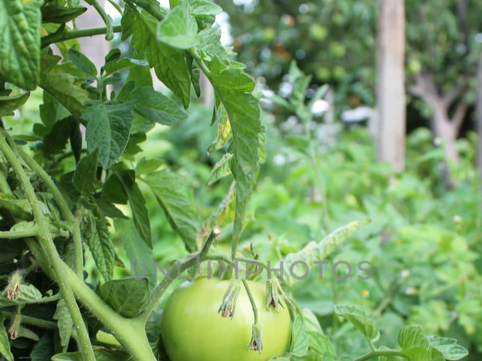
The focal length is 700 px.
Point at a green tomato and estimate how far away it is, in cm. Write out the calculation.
Pixel: (219, 331)
Opposite edges: (162, 323), (290, 338)
Span in the image = √((290 − 162)² + (338 − 323)²) = 129 px
Actual span ≈ 8.1 cm
Distance = focal length × actual span ÷ span in the image = 700 × 8.1 ÷ 129 = 44.0 cm
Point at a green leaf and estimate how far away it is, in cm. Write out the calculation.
Pixel: (242, 130)
Opposite edges: (232, 61), (235, 248)
Span in the image = √((235 − 232)² + (248 − 61)²) = 187 px
Actual span ≈ 10.1 cm
Distance = focal length × actual span ÷ span in the image = 700 × 10.1 ÷ 187 = 37.8 cm
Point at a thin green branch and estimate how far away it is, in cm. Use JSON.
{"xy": [68, 298], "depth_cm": 40.9}
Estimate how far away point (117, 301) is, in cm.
42.9
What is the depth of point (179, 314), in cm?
44.4
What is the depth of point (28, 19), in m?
0.328
